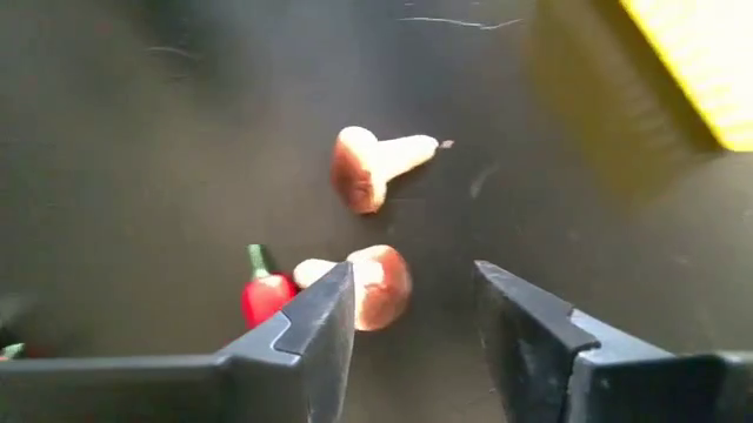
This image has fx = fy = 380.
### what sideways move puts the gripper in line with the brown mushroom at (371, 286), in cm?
1.6 to the left

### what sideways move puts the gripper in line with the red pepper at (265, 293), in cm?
5.2 to the left

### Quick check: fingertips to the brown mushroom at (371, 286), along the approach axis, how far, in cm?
2.0

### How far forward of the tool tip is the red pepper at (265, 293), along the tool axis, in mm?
17

